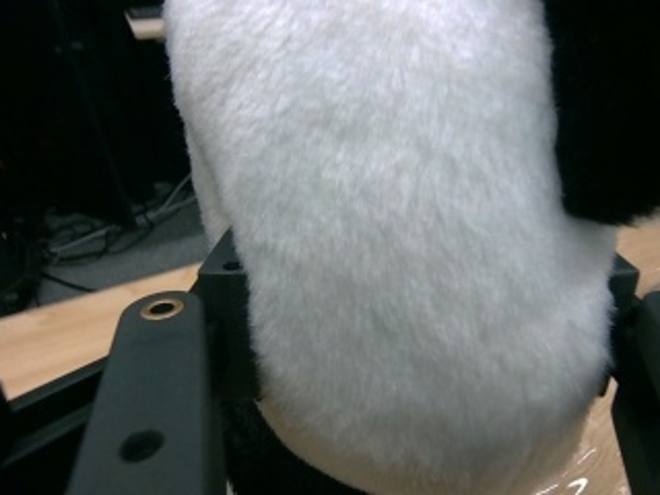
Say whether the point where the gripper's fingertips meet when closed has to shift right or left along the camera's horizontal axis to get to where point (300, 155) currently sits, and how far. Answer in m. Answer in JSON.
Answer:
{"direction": "left", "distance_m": 0.020}

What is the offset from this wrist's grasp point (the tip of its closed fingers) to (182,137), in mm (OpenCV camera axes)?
(-631, -462, 1849)

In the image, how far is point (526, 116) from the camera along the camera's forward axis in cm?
6.1

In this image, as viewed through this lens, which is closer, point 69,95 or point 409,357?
point 409,357

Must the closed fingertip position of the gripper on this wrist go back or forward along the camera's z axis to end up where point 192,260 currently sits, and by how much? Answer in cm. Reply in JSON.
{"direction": "forward", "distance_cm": 153.0}

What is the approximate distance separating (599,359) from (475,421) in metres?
0.023

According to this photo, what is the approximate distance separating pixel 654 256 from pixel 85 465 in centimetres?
51.6

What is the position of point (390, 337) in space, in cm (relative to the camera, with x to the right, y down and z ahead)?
(0.9, 1.3, 6.6)

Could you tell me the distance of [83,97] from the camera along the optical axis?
4.707 ft

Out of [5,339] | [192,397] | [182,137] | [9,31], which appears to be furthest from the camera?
[182,137]

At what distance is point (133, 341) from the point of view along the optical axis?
0.069m

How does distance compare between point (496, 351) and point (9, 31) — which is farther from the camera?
point (9, 31)

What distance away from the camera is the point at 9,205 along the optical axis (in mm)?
1668

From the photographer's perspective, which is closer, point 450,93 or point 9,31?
point 450,93

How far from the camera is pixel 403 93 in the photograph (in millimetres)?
62

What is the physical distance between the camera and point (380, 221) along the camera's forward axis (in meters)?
0.063

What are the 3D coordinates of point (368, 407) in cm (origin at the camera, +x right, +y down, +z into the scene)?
(0.6, 2.5, 7.0)

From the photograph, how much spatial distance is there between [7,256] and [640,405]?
1.586m

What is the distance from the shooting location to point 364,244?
0.064 meters

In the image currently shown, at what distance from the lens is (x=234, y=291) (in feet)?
0.250

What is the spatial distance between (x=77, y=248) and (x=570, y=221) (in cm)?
192.3

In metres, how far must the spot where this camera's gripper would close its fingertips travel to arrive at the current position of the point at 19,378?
0.365

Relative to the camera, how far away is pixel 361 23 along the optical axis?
62 mm

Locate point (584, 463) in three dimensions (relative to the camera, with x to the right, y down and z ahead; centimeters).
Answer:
(15.5, 13.1, 25.7)

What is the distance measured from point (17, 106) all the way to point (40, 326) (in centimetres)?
150.2

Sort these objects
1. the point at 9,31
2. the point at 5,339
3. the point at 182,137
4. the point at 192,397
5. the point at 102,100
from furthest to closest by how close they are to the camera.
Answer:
1. the point at 182,137
2. the point at 102,100
3. the point at 9,31
4. the point at 5,339
5. the point at 192,397

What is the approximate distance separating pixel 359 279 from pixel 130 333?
0.117 ft
